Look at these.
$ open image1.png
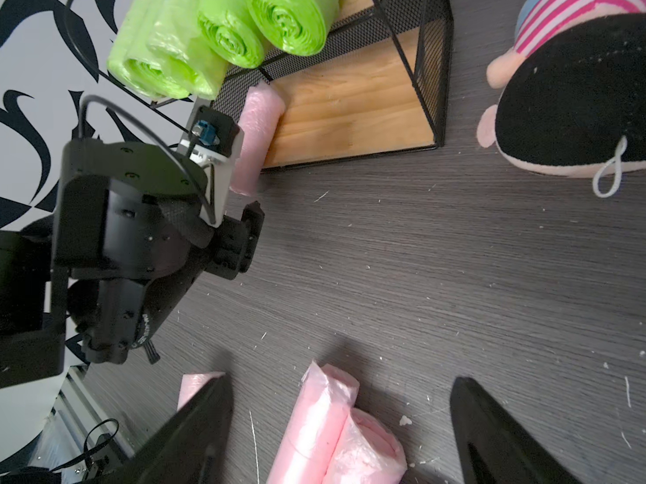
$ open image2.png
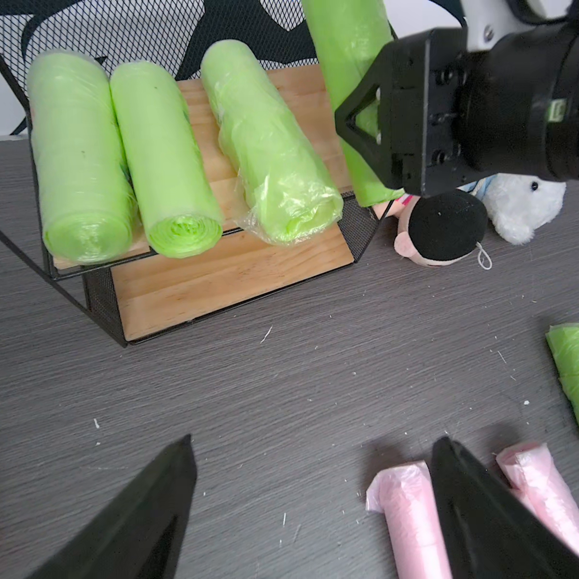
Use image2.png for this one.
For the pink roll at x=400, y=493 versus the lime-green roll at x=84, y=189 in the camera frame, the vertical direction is down.
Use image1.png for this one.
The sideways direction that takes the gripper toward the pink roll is left.
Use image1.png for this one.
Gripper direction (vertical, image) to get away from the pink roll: up.
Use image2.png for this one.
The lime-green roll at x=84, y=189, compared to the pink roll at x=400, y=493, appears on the left side in the image.
